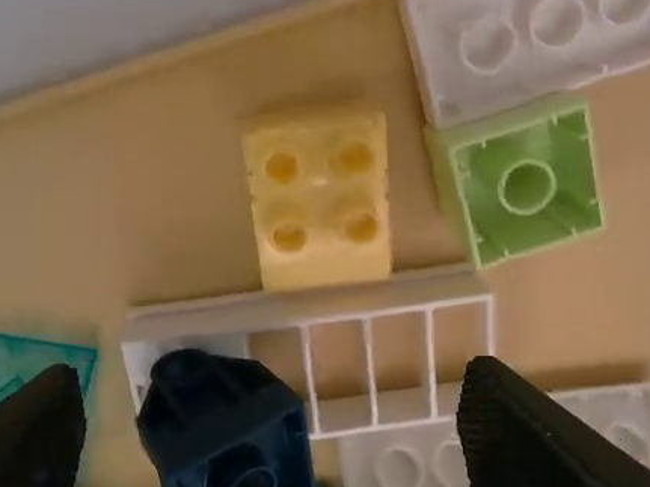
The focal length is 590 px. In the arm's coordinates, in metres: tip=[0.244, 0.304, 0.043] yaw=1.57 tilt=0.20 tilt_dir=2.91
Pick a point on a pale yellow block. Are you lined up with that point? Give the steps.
Pale yellow block: at (321, 198)
Going straight down, the gripper lands at: (263, 269)
Gap right in the image ≈ 0.014 m
Gap up in the image ≈ 0.018 m
Image right, in the arm's axes = (cos(yaw), sin(yaw)) = (cos(1.57), sin(1.57)) = (0.001, 1.000)
Image up, in the arm's axes = (-sin(yaw), cos(yaw)) = (-1.000, 0.001)
Move = gap right × image right + gap up × image up = 0.014 × (0.001, 1.000) + 0.018 × (-1.000, 0.001) = (-0.018, 0.014) m
Goal = tip + move = (0.244, 0.304) + (-0.018, 0.014) = (0.226, 0.318) m
Distance to move = √((-0.018)² + 0.014²) = 0.023 m
Lined up (within 0.02 m)? 0.023 ≥ 0.02, so no
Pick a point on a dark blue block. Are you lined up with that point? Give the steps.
Dark blue block: at (236, 447)
Going straight down, the gripper lands at: (263, 269)
Gap right in the image ≈ -0.007 m
Gap up in the image ≈ -0.031 m
Image right, in the arm's axes = (cos(yaw), sin(yaw)) = (cos(1.57), sin(1.57)) = (0.001, 1.000)
Image up, in the arm's axes = (-sin(yaw), cos(yaw)) = (-1.000, 0.001)
Move = gap right × image right + gap up × image up = -0.007 × (0.001, 1.000) + (-0.031) × (-1.000, 0.001) = (0.031, -0.007) m
Goal = tip + move = (0.244, 0.304) + (0.031, -0.007) = (0.275, 0.297) m
Distance to move = √(0.031² + (-0.007)²) = 0.032 m
Lined up (within 0.02 m)? 0.032 ≥ 0.02, so no
